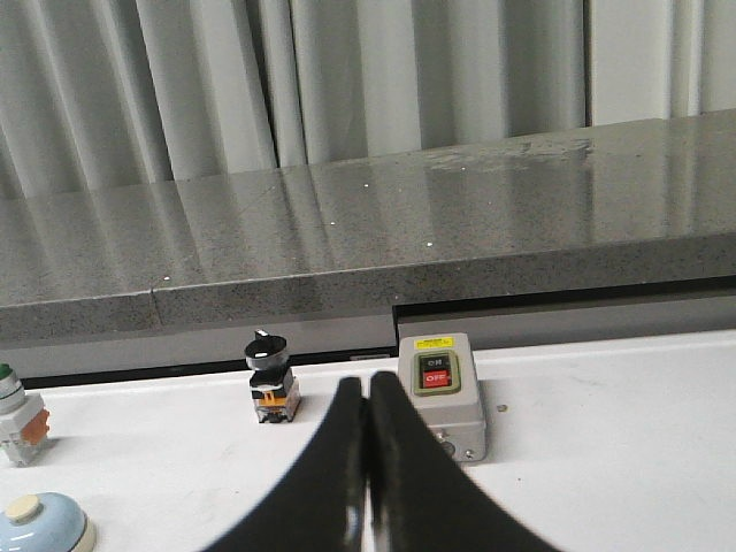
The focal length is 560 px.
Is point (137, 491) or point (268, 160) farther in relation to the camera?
point (268, 160)

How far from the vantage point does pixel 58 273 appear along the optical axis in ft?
2.09

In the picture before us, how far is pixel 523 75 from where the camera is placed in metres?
1.06

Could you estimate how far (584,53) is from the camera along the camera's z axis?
40.33 inches

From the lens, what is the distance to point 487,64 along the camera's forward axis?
3.461 feet

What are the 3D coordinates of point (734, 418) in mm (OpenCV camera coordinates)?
(255, 107, 393)

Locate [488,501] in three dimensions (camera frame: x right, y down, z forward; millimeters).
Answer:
(15, 30, 71)

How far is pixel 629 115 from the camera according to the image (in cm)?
102.3

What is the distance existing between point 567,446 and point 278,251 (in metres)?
0.34

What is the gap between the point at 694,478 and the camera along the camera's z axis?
348 millimetres

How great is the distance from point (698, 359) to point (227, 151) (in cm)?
92.0

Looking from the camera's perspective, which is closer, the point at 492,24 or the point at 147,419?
the point at 147,419

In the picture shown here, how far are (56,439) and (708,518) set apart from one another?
1.606 feet

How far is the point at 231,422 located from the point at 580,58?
2.906 ft

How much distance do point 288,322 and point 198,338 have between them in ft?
0.30

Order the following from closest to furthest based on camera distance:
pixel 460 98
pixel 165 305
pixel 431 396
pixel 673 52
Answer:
pixel 431 396, pixel 165 305, pixel 673 52, pixel 460 98

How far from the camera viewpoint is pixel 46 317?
55.2cm

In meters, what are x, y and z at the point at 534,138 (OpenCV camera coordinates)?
(0.306, -0.224, 1.026)

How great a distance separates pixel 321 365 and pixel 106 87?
0.87m

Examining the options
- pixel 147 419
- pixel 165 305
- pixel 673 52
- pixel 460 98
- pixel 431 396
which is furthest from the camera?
pixel 460 98

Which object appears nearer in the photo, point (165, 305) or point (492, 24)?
point (165, 305)

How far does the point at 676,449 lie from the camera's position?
0.37 meters

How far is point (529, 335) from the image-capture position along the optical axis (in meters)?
0.53
